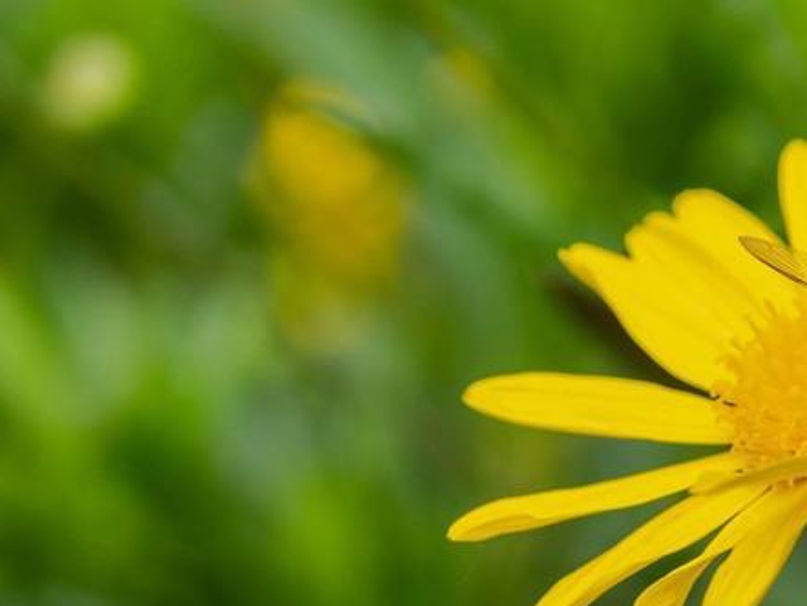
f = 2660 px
* **depth at the yellow petal at pixel column 583, row 501 (m):** 0.146
* **depth at the spot at pixel column 563, row 411 (m):** 0.156
* **depth at the spot at pixel column 696, row 260 (m):** 0.166
* **depth at the spot at pixel column 702, row 17 (m):** 0.210
* **depth at the spot at pixel column 716, row 373 (m):** 0.167
